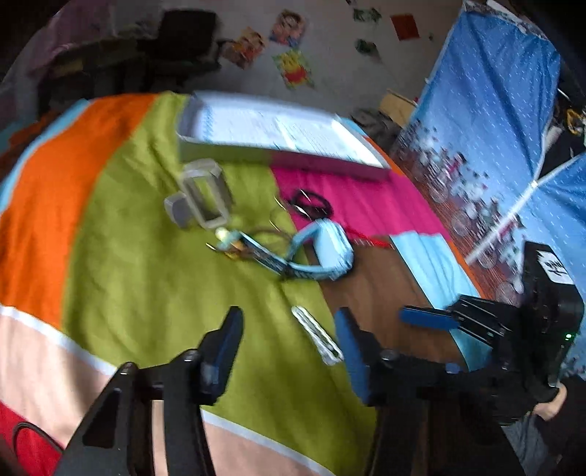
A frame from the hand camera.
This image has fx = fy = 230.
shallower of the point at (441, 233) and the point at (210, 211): point at (210, 211)
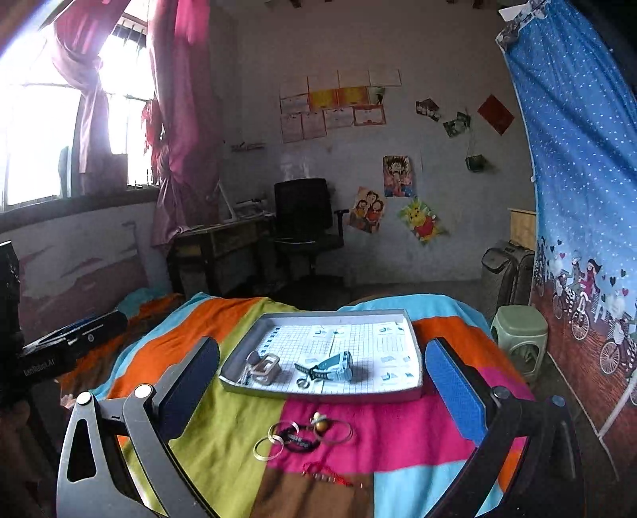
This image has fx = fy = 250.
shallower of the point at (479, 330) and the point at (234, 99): point at (479, 330)
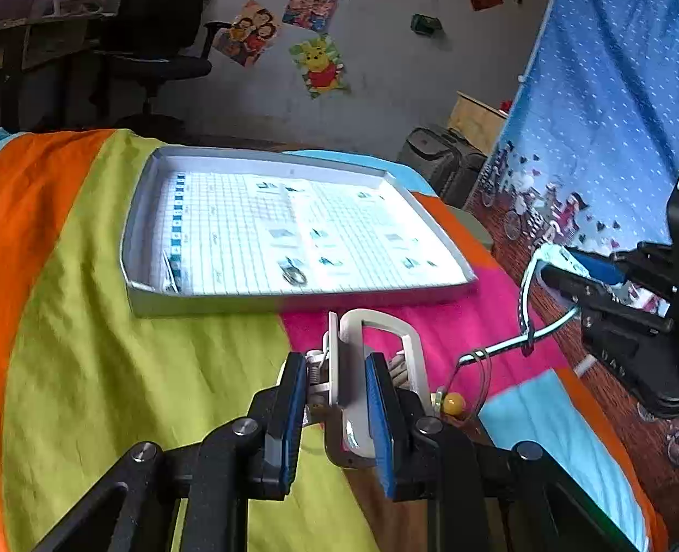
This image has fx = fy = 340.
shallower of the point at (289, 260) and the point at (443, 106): point at (289, 260)
